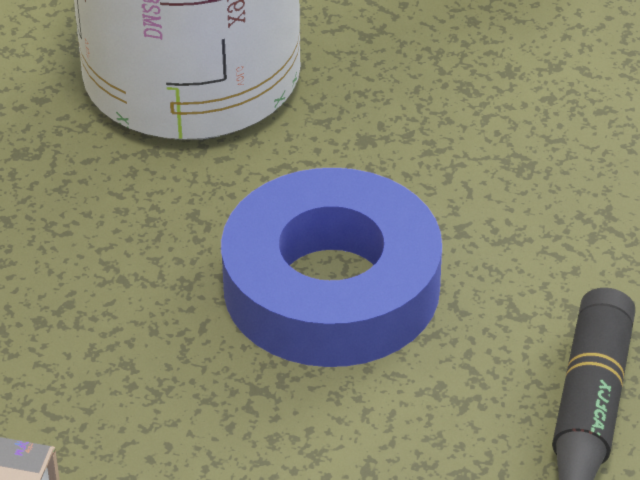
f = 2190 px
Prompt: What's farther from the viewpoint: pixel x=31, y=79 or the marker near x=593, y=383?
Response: pixel x=31, y=79

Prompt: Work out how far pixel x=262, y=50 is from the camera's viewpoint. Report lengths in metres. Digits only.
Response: 0.704

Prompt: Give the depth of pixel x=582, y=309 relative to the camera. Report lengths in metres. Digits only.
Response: 0.652

